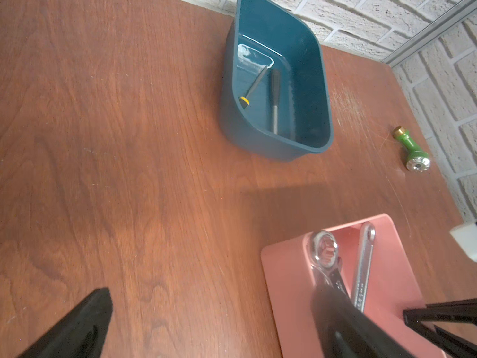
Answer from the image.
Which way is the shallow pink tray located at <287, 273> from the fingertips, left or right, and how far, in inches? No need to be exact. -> 3 in to the right
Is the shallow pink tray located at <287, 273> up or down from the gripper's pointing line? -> down
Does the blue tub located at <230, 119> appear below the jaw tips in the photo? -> no
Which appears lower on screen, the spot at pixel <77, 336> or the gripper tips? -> the spot at pixel <77, 336>
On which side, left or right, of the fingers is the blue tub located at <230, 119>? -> right
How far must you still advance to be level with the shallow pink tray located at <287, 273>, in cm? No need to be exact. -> 10 cm
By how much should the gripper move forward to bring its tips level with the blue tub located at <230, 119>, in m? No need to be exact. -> 0.22 m
